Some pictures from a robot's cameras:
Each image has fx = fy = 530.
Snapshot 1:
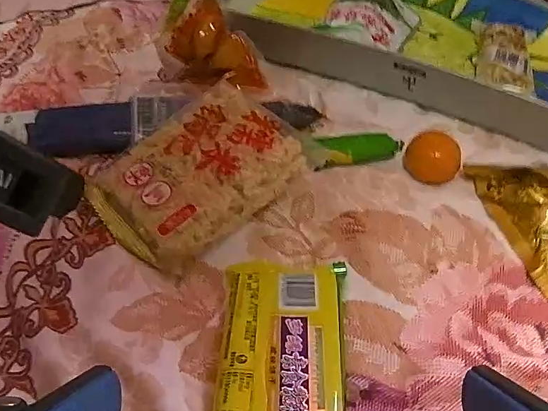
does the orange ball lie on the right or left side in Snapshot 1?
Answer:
right
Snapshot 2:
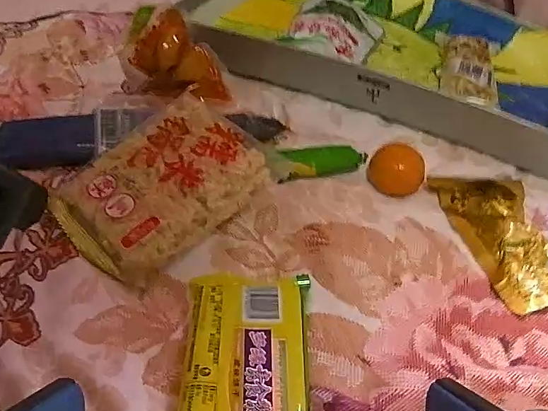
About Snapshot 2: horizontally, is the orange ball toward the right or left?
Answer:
right
